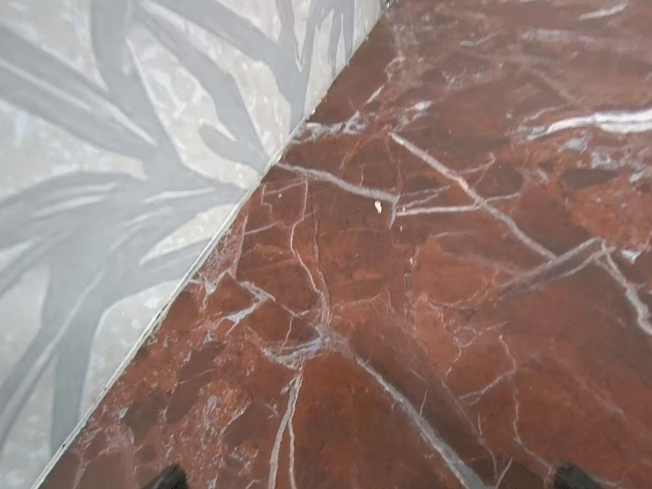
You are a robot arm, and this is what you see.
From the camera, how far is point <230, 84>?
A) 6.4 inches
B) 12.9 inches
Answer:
B
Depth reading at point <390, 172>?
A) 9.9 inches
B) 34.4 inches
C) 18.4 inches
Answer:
A
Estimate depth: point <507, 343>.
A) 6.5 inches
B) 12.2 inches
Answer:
A
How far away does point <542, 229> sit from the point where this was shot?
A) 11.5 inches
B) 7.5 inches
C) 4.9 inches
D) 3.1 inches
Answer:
B
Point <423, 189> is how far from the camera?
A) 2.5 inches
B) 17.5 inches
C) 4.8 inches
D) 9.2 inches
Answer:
D
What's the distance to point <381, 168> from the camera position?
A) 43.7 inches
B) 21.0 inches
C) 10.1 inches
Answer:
C
